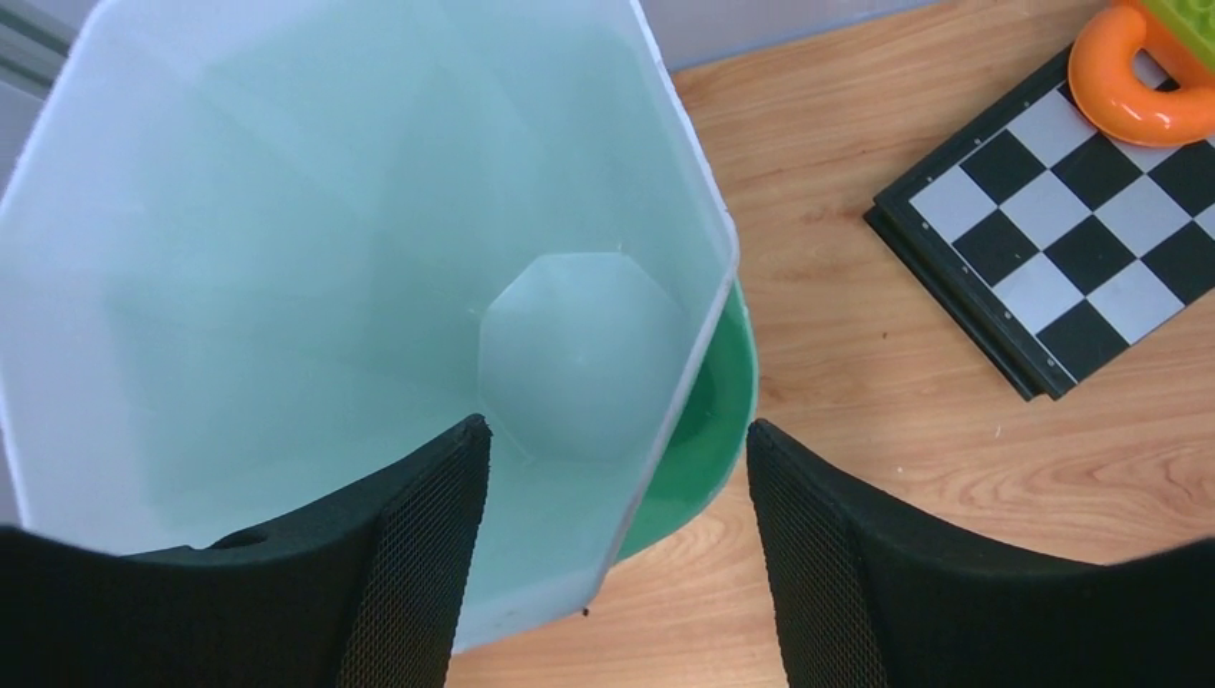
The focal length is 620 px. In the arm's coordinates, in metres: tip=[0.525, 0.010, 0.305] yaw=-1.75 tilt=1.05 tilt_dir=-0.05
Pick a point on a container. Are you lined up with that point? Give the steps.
Container: at (368, 228)
Spot straight below the gripper: (705, 446)
Gap right in the image ~ -0.155 m
Gap up in the image ~ 0.102 m
Image right, in the arm's axes = (cos(yaw), sin(yaw)) = (cos(-1.75), sin(-1.75)) = (-0.178, -0.984)
Image up, in the arm's axes = (-sin(yaw), cos(yaw)) = (0.984, -0.178)
Move = gap right * image right + gap up * image up = -0.155 * (-0.178, -0.984) + 0.102 * (0.984, -0.178) = (0.128, 0.134) m
New position = tip + move = (0.525, 0.010) + (0.128, 0.134) = (0.653, 0.144) m
Distance to move = sqrt(0.128**2 + 0.134**2) = 0.185 m
Lined up (within 0.02 m)? 0.185 >= 0.02, so no
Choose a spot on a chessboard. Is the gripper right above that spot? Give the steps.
Chessboard: at (1048, 221)
Spot straight below the gripper: (705, 446)
Gap right in the image ~ 0.204 m
Gap up in the image ~ 0.134 m
Image right, in the arm's axes = (cos(yaw), sin(yaw)) = (cos(-1.75), sin(-1.75)) = (-0.178, -0.984)
Image up, in the arm's axes = (-sin(yaw), cos(yaw)) = (0.984, -0.178)
Move = gap right * image right + gap up * image up = 0.204 * (-0.178, -0.984) + 0.134 * (0.984, -0.178) = (0.096, -0.225) m
New position = tip + move = (0.525, 0.010) + (0.096, -0.225) = (0.621, -0.215) m
Distance to move = sqrt(0.096**2 + (-0.225)**2) = 0.245 m
Lined up (within 0.02 m)? 0.245 >= 0.02, so no
